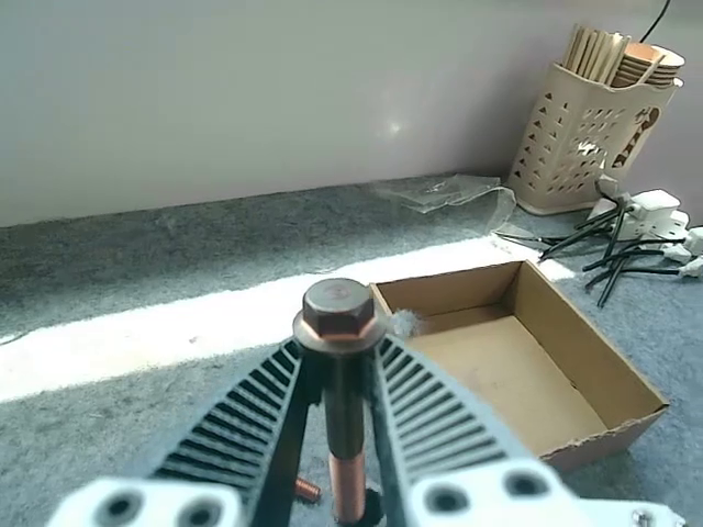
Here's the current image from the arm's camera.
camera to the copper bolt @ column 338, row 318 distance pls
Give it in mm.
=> 114 mm.
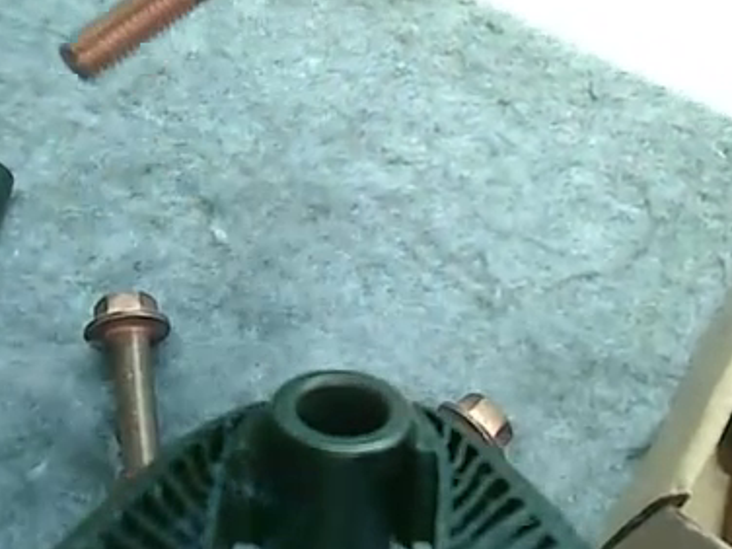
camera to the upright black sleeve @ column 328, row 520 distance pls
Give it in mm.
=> 110 mm.
